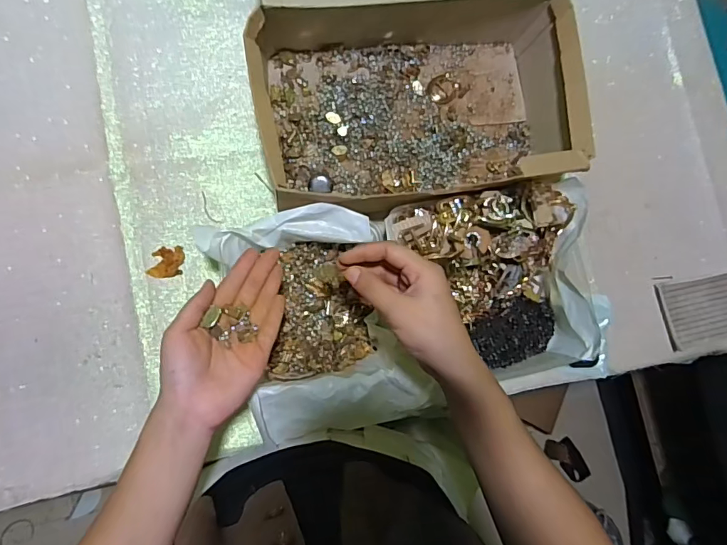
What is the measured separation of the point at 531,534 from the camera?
1.123 ft

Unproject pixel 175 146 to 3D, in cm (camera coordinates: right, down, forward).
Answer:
(-21.2, -14.2, 52.3)

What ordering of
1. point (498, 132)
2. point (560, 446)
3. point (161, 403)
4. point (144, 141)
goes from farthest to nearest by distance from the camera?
point (560, 446), point (498, 132), point (144, 141), point (161, 403)

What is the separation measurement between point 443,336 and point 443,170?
0.911ft

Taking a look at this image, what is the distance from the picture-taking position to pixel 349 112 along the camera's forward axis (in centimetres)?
54.5

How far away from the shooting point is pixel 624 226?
0.586 metres

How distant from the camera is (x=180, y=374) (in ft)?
1.162

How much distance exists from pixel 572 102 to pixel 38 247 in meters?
0.582

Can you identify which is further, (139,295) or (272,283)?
(139,295)

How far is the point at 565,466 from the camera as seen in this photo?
1225 millimetres

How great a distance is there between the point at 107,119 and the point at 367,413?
0.424 meters

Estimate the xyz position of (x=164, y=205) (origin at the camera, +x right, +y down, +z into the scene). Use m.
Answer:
(-0.220, -0.074, 0.513)

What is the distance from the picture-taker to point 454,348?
0.340m

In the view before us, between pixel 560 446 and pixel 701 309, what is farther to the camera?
pixel 560 446

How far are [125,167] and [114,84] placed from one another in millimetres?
96

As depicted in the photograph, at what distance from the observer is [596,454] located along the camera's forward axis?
1.270m

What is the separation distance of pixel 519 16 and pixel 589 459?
3.746 ft

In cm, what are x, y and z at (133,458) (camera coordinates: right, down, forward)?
(-17.3, 14.0, 34.8)

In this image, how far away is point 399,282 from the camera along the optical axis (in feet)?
1.282

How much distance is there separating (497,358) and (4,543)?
1208 millimetres

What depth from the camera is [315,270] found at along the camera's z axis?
0.480 m

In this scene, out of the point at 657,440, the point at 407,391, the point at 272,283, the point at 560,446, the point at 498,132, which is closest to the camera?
the point at 272,283

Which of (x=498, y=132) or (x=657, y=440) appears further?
(x=657, y=440)
